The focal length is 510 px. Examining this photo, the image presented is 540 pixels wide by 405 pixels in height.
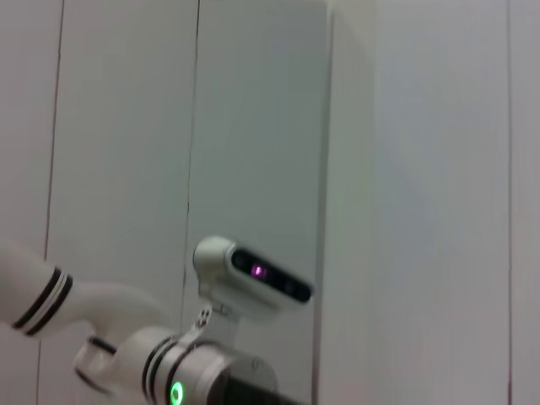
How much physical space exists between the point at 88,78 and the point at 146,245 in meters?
0.353

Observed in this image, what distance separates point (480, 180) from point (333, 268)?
47.7 centimetres

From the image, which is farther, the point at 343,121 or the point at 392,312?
the point at 343,121

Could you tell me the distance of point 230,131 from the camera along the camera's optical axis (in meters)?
1.066

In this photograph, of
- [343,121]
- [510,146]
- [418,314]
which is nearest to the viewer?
[510,146]

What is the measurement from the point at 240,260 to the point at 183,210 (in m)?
0.700

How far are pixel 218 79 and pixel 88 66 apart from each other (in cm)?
25.8

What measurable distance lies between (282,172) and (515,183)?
616mm

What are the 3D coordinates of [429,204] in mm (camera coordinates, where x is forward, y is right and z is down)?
(661, 199, -1)

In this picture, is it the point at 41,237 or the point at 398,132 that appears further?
the point at 41,237

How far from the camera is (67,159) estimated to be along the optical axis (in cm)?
100.7

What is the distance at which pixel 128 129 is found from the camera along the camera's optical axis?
1031mm

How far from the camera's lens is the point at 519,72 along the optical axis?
1.665 feet

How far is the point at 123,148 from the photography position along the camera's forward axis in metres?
1.028

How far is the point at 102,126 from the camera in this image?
102.2 cm

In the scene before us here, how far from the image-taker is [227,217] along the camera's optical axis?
105.6 cm

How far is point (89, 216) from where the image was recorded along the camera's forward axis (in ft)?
3.313

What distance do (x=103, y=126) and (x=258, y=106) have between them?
31.6cm

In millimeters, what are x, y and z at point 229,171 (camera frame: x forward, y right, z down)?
(1061, -97, -70)

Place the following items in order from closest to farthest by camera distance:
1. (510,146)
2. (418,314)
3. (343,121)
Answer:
(510,146), (418,314), (343,121)

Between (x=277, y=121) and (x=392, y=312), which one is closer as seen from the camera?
(x=392, y=312)

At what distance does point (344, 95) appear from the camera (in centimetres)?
98.5

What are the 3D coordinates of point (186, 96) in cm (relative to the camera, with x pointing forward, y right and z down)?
(105.4, -18.5, -22.4)
